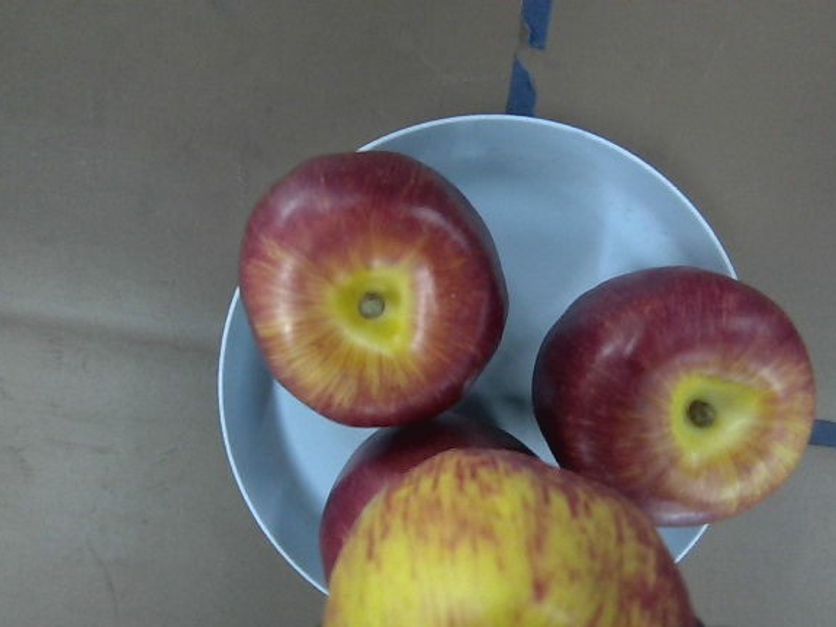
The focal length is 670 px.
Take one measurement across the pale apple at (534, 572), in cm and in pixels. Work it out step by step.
True size ≈ 5.8 cm
Endpoints: (334, 572), (677, 572)
Size in pixels = 677 - 334 = 343 px
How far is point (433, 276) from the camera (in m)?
0.175
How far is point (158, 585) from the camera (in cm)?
26.0
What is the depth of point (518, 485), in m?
0.113
